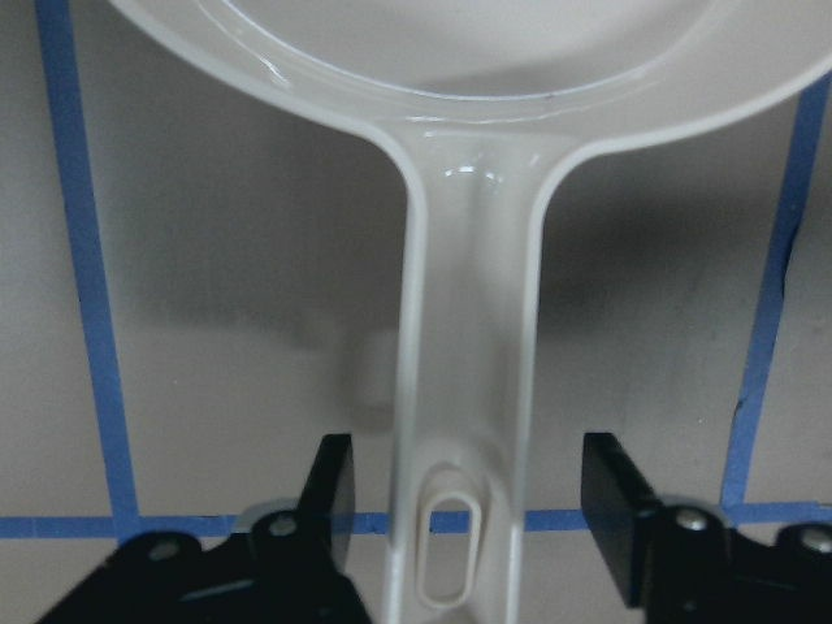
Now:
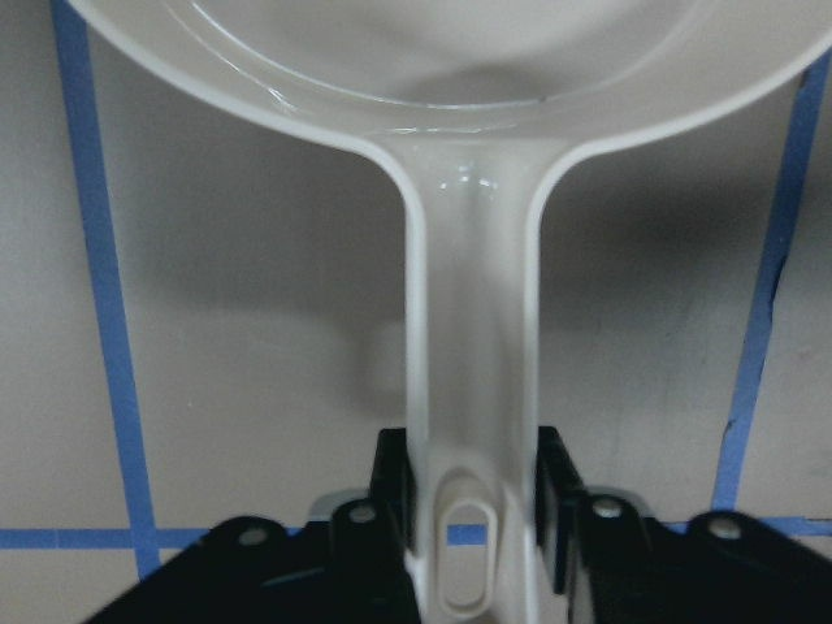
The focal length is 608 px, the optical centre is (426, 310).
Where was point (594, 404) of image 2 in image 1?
[600, 382]
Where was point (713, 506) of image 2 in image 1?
[723, 490]
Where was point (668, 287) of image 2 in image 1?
[677, 258]
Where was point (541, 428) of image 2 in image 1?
moved
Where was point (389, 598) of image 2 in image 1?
on the gripper
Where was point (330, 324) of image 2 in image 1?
[323, 297]
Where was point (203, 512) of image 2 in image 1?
[189, 499]
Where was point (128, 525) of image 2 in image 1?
[109, 513]
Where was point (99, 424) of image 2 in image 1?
[79, 405]
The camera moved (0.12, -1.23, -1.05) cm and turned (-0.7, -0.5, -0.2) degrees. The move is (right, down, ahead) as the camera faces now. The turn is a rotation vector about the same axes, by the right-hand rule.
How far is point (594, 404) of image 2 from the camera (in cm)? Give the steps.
Same point in image 1: (600, 382)
Lens distortion: small
With the camera's turn undone = (600, 382) rotated by (0.7, 0.5, 0.2) degrees = (605, 375)
Disparity in y = 375 - 404 = -29 px
Pixels from centre = 375 - 310 = 65 px
Depth = (focal length * move down - pixels from centre * move ahead) / disparity = (608 * (-1.23) - 65 * (-1.05)) / (-29) = (-747.84 - (-68.25)) / (-29) = -679.59 / (-29) = 23.4 cm
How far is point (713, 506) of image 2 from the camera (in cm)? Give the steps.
Same point in image 1: (723, 490)
Lens distortion: small
With the camera's turn undone = (723, 490) rotated by (0.7, 0.5, 0.2) degrees = (728, 484)
Disparity in y = 484 - 506 = -22 px
Pixels from centre = 484 - 310 = 174 px
Depth = (focal length * move down - pixels from centre * move ahead) / disparity = (608 * (-1.23) - 174 * (-1.05)) / (-22) = (-747.84 - (-182.7)) / (-22) = -565.14 / (-22) = 25.7 cm
